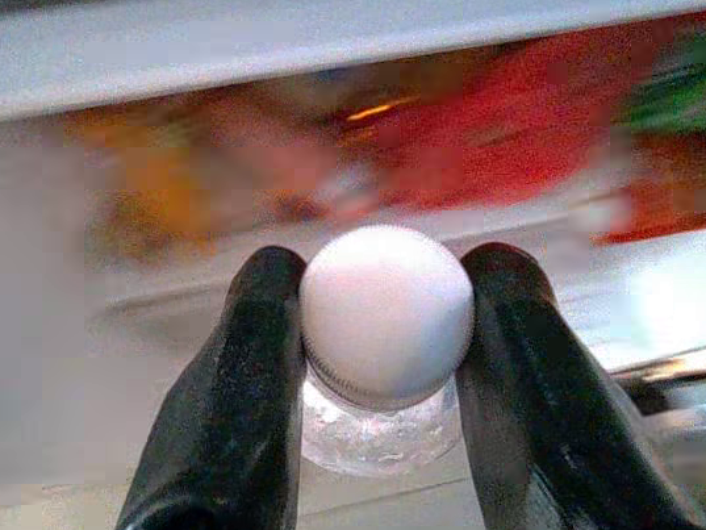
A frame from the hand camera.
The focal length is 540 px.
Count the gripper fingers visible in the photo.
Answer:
Two
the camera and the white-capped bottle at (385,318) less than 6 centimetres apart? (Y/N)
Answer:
N
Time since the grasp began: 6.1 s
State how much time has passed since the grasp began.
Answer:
6.1 s
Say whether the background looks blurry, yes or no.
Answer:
Yes, the background is blurry.
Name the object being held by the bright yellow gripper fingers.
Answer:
The gripper fingers are black, not yellow; they hold a white-capped clear container.
